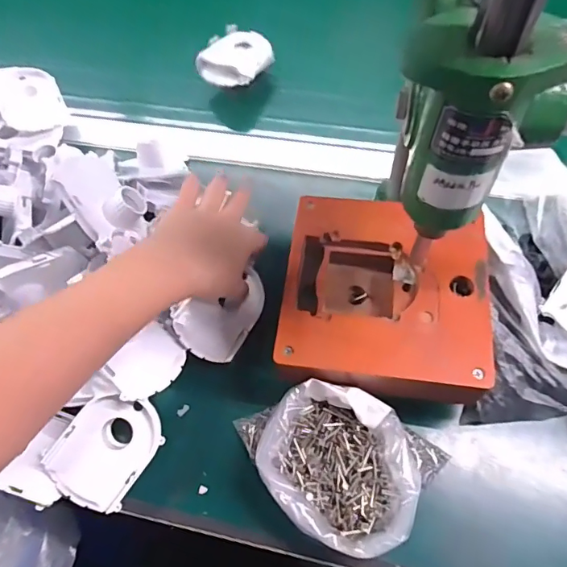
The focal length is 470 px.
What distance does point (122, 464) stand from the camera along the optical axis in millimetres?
357

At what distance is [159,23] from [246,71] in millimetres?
824

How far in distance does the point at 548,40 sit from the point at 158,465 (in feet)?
1.206

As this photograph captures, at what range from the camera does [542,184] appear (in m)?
0.448

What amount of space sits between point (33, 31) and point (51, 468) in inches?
47.75

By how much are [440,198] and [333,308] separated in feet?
0.553

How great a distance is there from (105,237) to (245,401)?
0.172 m

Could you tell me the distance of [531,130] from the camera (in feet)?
0.744

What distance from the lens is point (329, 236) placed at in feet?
1.270

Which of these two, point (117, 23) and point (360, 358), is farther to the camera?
point (117, 23)

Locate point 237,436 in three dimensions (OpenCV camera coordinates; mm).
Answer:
(-37, 123, 382)

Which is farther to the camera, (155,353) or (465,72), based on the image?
(155,353)

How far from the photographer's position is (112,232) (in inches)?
14.65

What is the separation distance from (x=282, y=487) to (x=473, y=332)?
0.171m

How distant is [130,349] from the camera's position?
14.49 inches

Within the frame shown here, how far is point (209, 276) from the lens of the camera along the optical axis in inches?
12.82

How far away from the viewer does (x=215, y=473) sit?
0.371 metres

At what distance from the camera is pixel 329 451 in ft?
1.143

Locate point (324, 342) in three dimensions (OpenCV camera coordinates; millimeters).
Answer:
(30, 43, 343)

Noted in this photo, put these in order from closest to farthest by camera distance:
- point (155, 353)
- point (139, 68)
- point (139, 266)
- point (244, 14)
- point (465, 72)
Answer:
1. point (465, 72)
2. point (139, 266)
3. point (155, 353)
4. point (244, 14)
5. point (139, 68)

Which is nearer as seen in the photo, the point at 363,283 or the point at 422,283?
the point at 422,283

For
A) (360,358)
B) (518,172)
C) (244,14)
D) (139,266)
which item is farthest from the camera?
(244,14)

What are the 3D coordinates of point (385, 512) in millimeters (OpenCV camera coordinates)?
(70, 157, 325)
